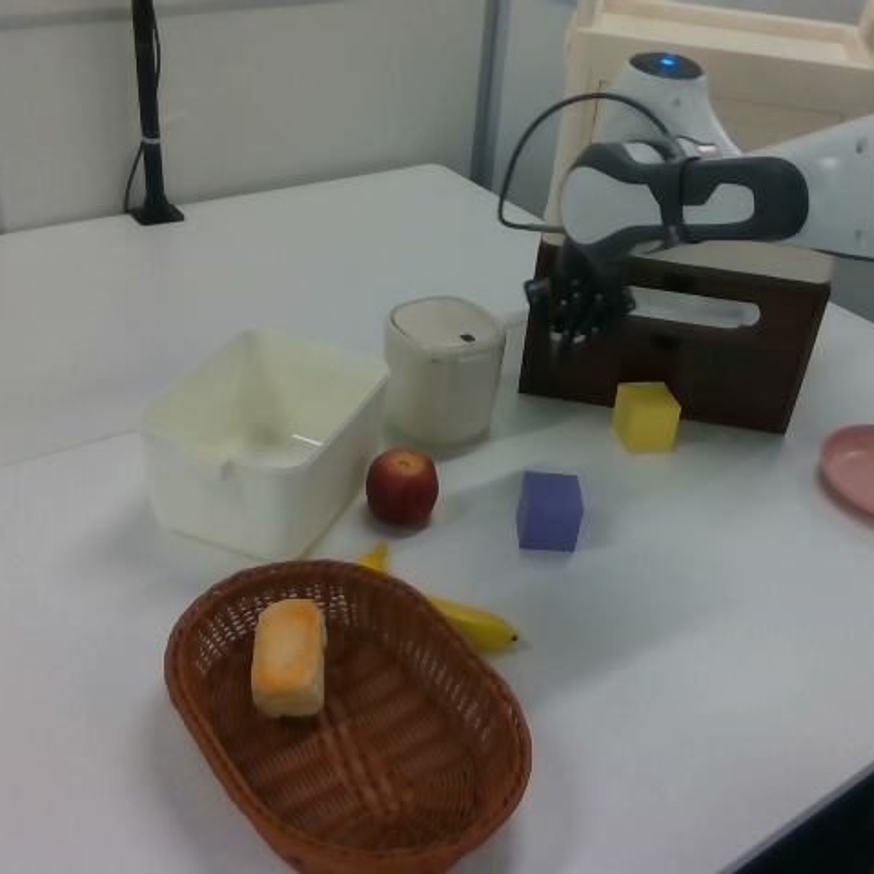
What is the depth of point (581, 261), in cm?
112.4
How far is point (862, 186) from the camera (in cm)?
77.0
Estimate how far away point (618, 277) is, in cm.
113.9
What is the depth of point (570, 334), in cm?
122.7
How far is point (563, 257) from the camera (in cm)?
114.4
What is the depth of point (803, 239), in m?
0.814
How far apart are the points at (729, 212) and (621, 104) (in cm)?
22.2
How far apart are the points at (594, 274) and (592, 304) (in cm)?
6.2
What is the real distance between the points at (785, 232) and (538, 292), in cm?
39.7
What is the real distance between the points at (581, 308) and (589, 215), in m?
0.263
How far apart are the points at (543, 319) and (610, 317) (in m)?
0.075
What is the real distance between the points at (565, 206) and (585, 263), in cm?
16.8
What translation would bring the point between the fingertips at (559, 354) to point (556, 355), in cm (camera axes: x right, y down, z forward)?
-0.5, 0.3, -1.2
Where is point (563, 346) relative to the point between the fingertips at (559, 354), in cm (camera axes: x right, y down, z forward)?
0.2, -0.6, -2.2
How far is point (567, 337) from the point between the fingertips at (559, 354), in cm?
3.6
